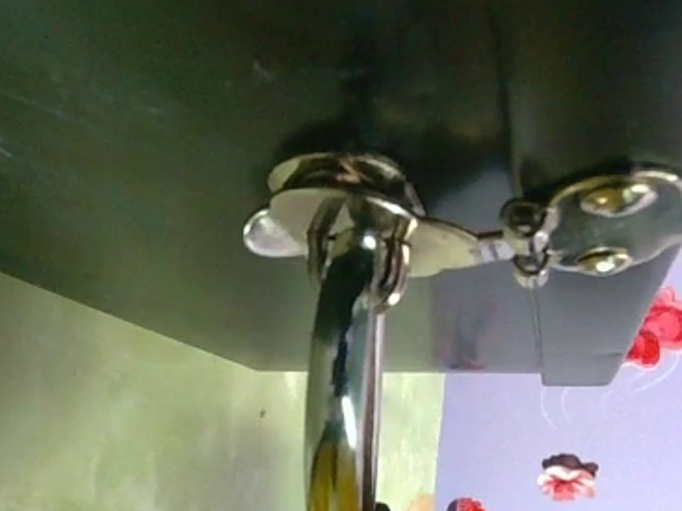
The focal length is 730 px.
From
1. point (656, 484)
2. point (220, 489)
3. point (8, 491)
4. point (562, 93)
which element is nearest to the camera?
point (562, 93)

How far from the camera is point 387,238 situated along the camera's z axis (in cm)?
7.2

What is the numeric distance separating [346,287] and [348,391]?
0.033 feet

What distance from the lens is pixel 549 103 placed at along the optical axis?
58 mm

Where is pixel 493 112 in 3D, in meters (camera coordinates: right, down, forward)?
(0.012, -0.012, 0.060)

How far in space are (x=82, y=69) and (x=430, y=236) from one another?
0.038 metres

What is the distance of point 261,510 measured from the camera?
216 millimetres

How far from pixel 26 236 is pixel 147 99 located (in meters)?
0.040

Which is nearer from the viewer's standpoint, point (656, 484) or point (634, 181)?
point (634, 181)

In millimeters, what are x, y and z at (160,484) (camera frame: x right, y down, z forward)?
(-41, 52, 161)

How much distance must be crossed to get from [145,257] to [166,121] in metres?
0.037

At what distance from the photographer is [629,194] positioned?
67 mm

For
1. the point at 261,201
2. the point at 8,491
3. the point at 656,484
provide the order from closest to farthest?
1. the point at 261,201
2. the point at 8,491
3. the point at 656,484

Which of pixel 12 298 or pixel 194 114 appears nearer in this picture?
pixel 194 114

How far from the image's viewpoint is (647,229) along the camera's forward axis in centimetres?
7.4

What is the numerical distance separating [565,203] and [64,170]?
5.0cm

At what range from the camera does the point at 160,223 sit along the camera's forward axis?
0.285 ft

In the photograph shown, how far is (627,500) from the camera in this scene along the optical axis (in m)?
0.554

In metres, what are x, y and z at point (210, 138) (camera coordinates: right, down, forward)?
(-0.012, -0.011, 0.067)

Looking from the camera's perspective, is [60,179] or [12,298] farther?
[12,298]

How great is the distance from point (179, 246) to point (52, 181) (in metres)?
0.021

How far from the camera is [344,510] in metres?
0.069

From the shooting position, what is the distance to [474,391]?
0.611 meters
